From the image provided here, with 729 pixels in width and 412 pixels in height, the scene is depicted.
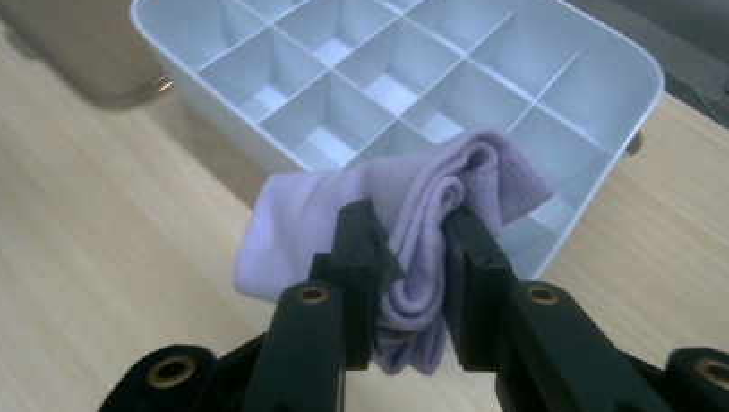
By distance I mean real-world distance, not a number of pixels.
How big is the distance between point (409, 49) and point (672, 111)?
0.25m

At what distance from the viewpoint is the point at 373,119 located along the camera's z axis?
27.9cm

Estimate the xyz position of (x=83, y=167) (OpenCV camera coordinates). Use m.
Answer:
(-0.208, -0.029, 0.287)

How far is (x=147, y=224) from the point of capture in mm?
273

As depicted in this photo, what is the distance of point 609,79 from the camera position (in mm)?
298

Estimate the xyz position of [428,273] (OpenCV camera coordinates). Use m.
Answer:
(0.014, 0.015, 0.086)

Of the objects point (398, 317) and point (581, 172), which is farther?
point (581, 172)

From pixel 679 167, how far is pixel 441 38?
237 mm

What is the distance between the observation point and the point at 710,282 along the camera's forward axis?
28.6cm

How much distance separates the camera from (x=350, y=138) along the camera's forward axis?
31.2cm

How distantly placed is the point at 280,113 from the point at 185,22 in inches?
4.66

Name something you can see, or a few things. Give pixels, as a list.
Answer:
- folded lilac sock (418,233)

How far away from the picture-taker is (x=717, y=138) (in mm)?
343

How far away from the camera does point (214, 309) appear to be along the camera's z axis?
252 millimetres

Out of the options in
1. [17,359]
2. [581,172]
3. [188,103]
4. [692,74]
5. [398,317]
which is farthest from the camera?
[692,74]

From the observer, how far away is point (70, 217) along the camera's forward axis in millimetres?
271

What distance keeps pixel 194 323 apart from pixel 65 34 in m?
0.28

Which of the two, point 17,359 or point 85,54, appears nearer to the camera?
point 17,359
